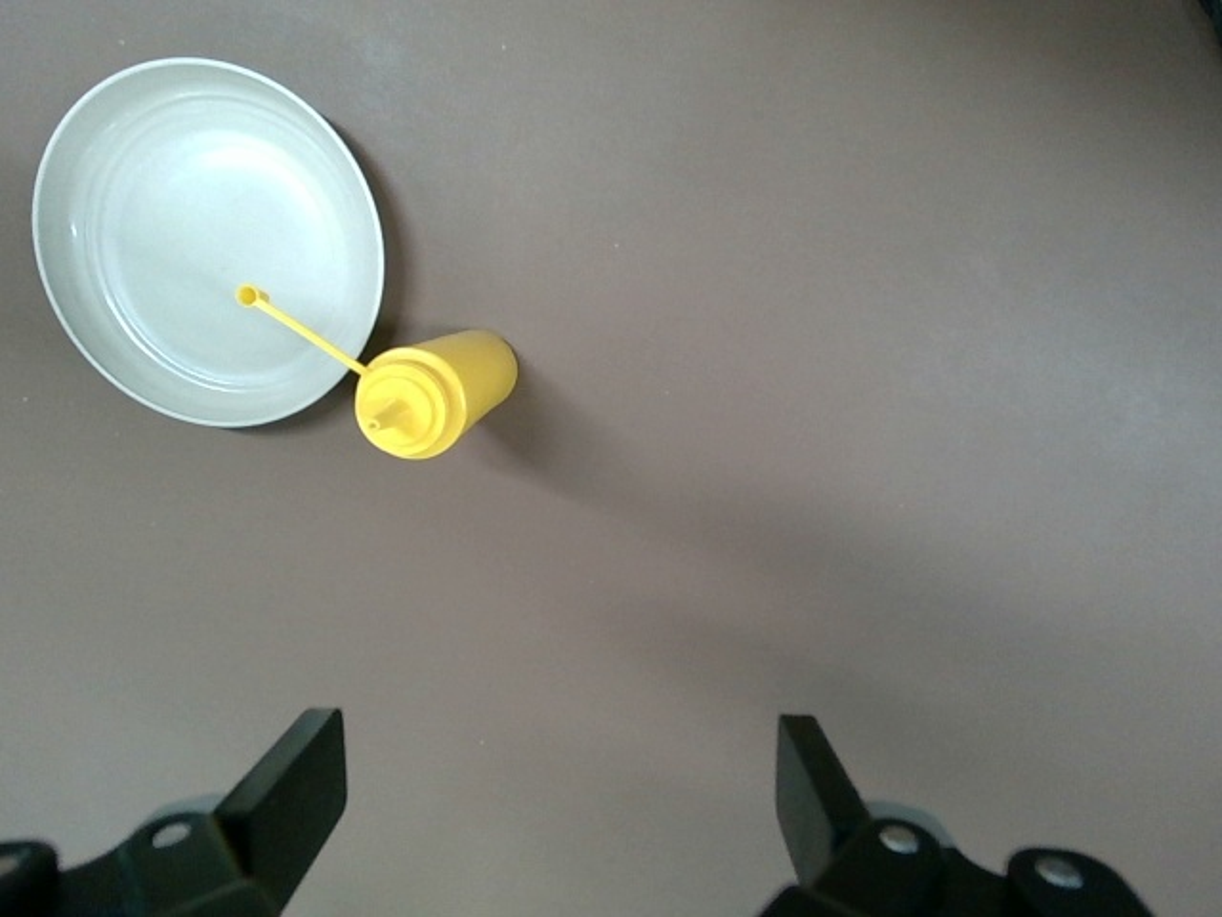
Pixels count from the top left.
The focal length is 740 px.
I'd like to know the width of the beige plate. 19.8 centimetres
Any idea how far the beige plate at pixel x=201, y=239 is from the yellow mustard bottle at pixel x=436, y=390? 23.2 centimetres
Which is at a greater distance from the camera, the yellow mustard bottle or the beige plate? The beige plate
